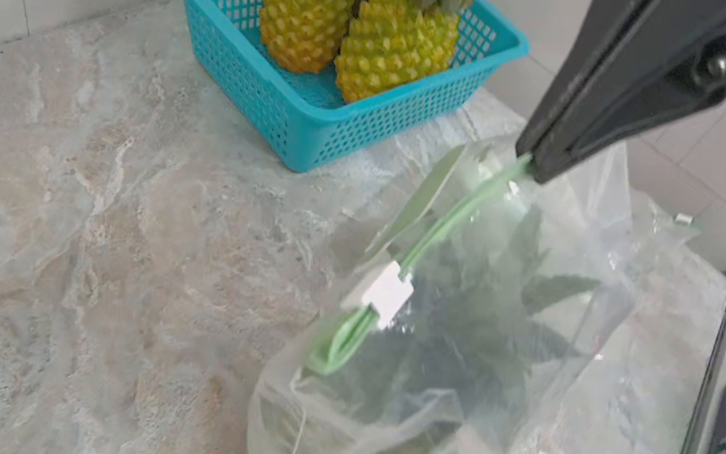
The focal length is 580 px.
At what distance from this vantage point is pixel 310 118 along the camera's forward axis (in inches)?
19.03

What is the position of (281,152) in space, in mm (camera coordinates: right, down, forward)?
(-80, -67, 566)

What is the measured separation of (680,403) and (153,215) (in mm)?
516

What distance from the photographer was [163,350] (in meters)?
0.43

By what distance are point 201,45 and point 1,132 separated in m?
0.20

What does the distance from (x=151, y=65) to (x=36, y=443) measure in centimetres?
36.5

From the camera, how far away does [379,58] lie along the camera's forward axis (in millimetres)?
582

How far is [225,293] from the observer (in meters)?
0.47

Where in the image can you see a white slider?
[383,296]

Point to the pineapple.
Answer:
[459, 364]

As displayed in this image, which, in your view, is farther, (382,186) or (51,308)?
(382,186)

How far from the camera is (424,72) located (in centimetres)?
59.6

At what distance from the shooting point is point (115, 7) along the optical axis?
0.66m

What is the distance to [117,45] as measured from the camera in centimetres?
60.0

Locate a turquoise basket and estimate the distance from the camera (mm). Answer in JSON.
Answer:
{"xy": [324, 120], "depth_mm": 483}

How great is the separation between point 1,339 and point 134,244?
112mm

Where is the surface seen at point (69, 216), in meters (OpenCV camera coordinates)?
(-0.233, -0.008, 0.466)

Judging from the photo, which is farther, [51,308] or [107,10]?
[107,10]

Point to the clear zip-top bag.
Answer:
(576, 247)

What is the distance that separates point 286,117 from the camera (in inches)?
20.53

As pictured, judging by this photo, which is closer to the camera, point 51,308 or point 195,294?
point 51,308
